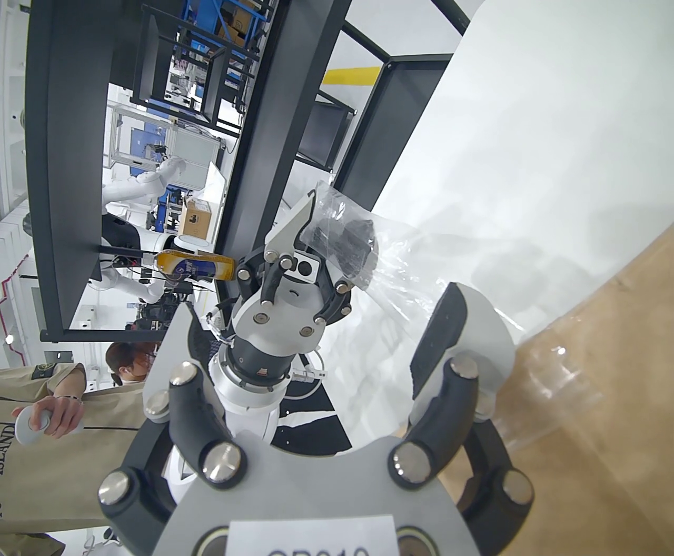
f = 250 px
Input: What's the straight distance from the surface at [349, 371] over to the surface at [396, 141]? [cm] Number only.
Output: 62.1
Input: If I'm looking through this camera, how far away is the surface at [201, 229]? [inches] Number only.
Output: 58.4
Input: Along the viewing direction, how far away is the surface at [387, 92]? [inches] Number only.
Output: 29.6
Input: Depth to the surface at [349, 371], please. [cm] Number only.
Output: 40.9
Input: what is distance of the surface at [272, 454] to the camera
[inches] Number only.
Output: 2.4
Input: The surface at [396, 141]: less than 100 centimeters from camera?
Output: Yep.
